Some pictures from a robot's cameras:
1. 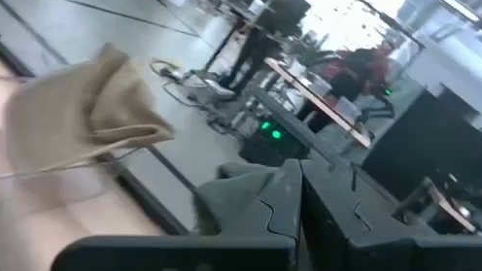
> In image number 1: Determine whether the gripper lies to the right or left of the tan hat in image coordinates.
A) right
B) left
A) right
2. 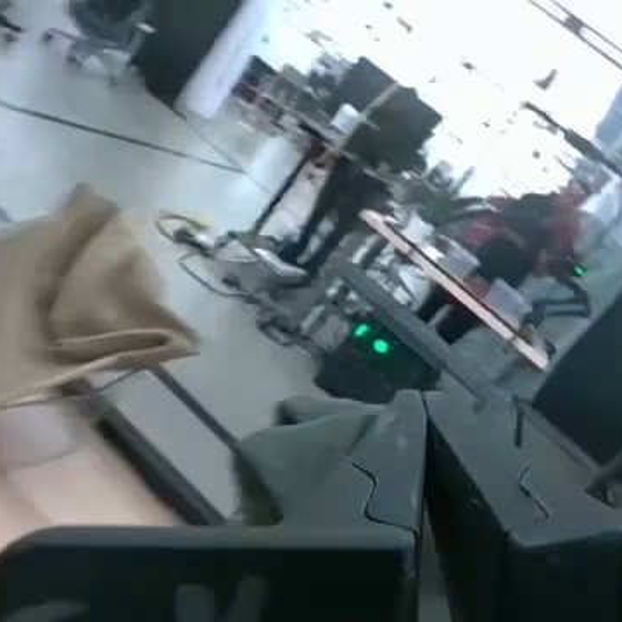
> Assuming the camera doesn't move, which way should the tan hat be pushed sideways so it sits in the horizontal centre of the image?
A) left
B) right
B) right
